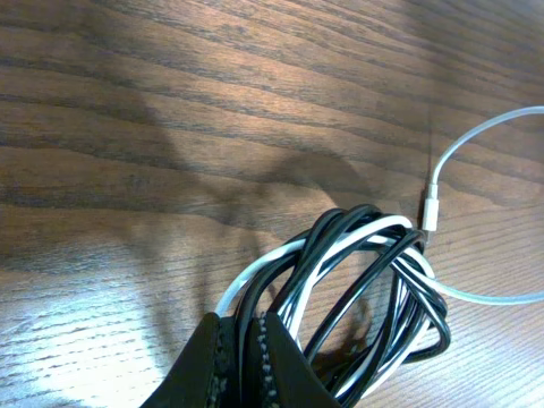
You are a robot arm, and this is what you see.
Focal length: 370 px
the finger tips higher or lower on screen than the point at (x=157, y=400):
higher
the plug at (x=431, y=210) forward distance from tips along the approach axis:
106 mm
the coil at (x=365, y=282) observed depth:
139 mm
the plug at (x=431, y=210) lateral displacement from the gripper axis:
102 mm to the right
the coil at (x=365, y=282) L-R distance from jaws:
47 mm to the right
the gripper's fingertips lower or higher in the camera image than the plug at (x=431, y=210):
lower
